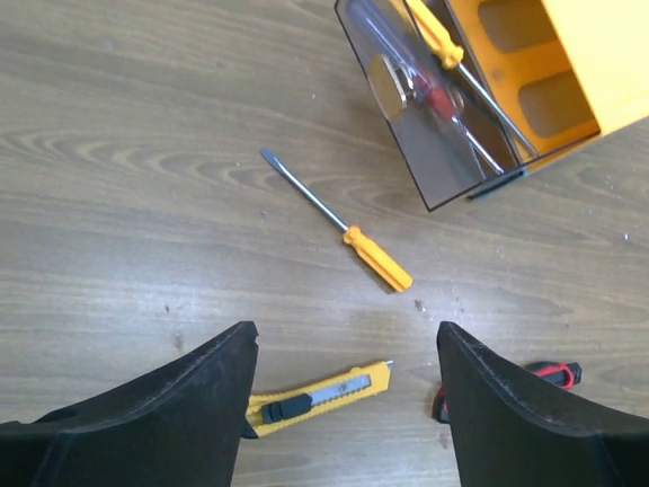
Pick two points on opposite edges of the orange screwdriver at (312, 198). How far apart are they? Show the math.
Actual span ≈ 16.0 cm
Edges: (260, 150), (407, 287)
Span in pixels = √((407 - 260)² + (287 - 150)²) = 201 px
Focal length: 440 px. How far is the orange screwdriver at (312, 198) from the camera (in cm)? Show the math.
Distance from the camera = focal length · actual span / span in pixels = 440 · 16.0 / 201 = 35.0 cm
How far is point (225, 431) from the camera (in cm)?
11.7
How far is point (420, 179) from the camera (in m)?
0.30
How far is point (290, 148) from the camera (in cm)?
36.0
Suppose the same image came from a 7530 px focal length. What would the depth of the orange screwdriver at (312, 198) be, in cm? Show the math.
Distance from the camera = focal length · actual span / span in pixels = 7530 · 16.0 / 201 = 599.4 cm
